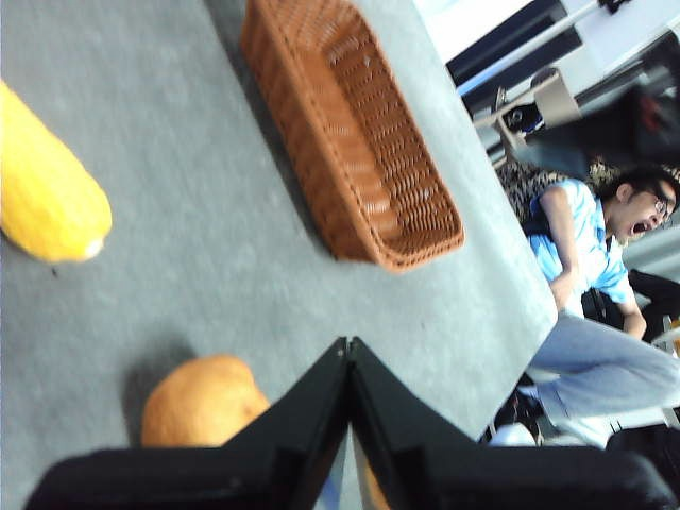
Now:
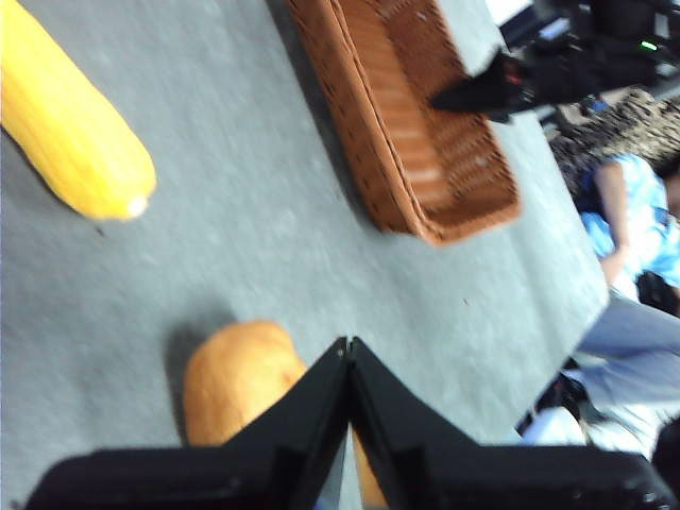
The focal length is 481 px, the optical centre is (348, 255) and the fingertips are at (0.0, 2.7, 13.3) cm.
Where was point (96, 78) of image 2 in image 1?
[54, 126]
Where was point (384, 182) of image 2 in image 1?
[343, 213]
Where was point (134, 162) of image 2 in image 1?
[91, 205]
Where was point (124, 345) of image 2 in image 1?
[80, 387]
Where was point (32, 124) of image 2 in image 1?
out of view
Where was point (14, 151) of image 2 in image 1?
out of view
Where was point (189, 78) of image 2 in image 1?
[147, 121]
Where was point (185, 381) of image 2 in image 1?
[143, 419]
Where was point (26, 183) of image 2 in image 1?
out of view
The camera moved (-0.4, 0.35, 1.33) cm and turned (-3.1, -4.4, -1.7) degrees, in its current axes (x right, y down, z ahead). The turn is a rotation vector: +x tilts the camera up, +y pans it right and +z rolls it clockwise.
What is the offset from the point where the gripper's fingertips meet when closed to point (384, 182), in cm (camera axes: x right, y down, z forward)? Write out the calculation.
Same point in image 1: (343, 213)
Lens distortion: small
Corrected for the turn = (343, 213) rotated by (3.1, 4.4, 1.7) degrees = (382, 187)
Disparity in y = 187 - 182 = 5 px, too small to triangulate
Depth by eye ≈ 37.5 cm
Right of the camera = (x - centre x) · depth / focal length = (384 - 348) · 37.5 / 481 = 2.8 cm
Down from the camera = (y - centre y) · depth / focal length = (182 - 255) · 37.5 / 481 = -5.7 cm
Offset = (right, down, depth) - fingertips = (2.8, -5.7, 37.5) - (0.0, 2.7, 13.3) = (2.8, -8.4, 24.2) cm
Is that point where the fingertips would close? no
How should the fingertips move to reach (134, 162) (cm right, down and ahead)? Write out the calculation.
Same point in image 1: (91, 205)
Lens distortion: small
Corrected for the turn = (91, 205) rotated by (3.1, 4.4, 1.7) degrees = (137, 174)
Disparity in y = 174 - 162 = 12 px
Pixels from centre = 174 - 255 = -81 px
Depth = (focal length · move down - pixels from centre · move ahead) / disparity = (481 · 0.35 - (-81) · 1.33) / 12 = (168.35 - (-107.73)) / 12 = 276.08 / 12 = 23.0 cm
Right of the camera = (x - centre x) · depth / focal length = (134 - 348) · 23.0 / 481 = -10.2 cm
Down from the camera = (y - centre y) · depth / focal length = (162 - 255) · 23.0 / 481 = -4.4 cm
Offset = (right, down, depth) - fingertips = (-10.2, -4.4, 23.0) - (0.0, 2.7, 13.3) = (-10.2, -7.1, 9.7) cm
Is that point where the fingertips would close? no
